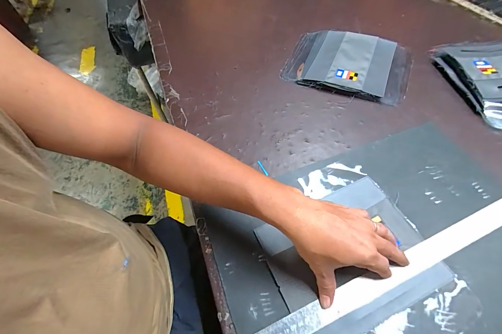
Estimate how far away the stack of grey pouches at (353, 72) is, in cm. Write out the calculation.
Edge pixels: (293, 50), (408, 77)
Physical size: about 29.4 cm
Size in pixels = sqrt((408 - 293)^2 + (77 - 50)^2) = 118 px
Focal length: about 250 px
Distance from the camera = focal length * physical size / size in pixels = 250 * 29.4 / 118 = 62.3 cm
